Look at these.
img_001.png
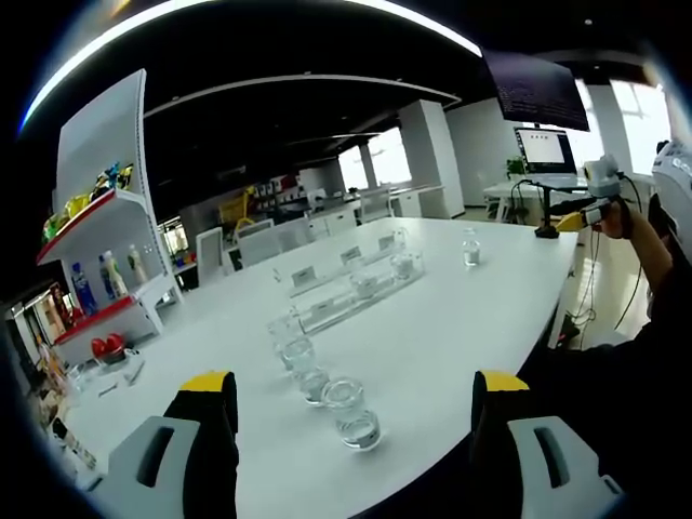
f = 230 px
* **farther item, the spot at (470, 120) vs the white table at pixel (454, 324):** the spot at (470, 120)
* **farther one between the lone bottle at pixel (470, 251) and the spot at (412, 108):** the spot at (412, 108)
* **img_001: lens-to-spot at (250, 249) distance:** 1.21 m
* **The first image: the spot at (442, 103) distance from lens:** 3.90 m
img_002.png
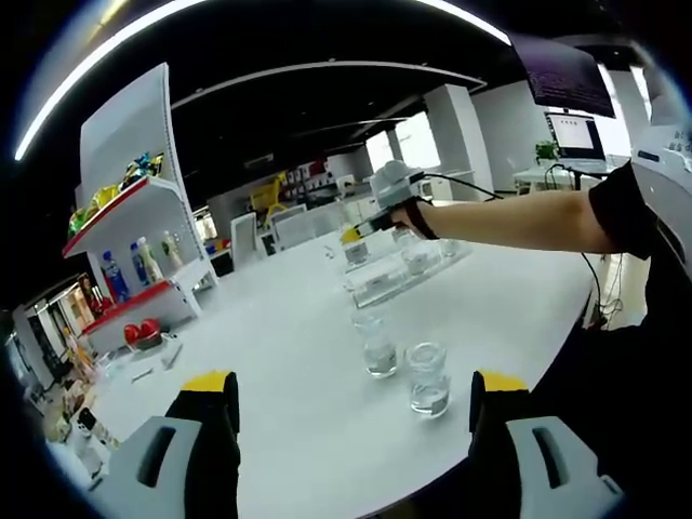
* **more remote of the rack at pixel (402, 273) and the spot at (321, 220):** the spot at (321, 220)
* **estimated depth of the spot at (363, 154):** 5.49 m
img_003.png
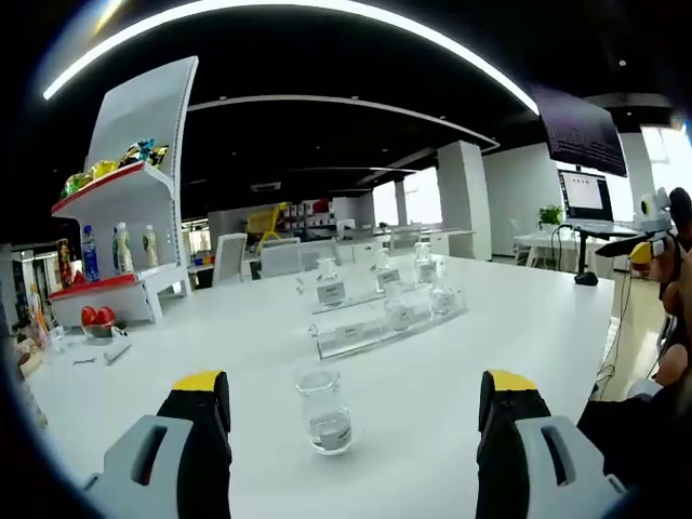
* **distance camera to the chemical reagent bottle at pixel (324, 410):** 0.16 m
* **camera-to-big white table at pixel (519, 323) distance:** 0.36 m
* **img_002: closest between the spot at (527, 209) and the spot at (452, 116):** the spot at (527, 209)
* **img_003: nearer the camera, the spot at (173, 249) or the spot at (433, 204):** the spot at (173, 249)
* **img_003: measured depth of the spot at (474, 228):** 3.86 m
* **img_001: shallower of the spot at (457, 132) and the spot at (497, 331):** the spot at (497, 331)
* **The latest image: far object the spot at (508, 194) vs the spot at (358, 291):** the spot at (508, 194)
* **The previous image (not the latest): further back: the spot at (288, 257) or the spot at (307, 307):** the spot at (288, 257)
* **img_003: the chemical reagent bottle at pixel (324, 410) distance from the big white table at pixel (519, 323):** 0.41 m
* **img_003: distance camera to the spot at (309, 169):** 4.98 m
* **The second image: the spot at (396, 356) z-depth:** 0.31 m
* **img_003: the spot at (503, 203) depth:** 4.28 m
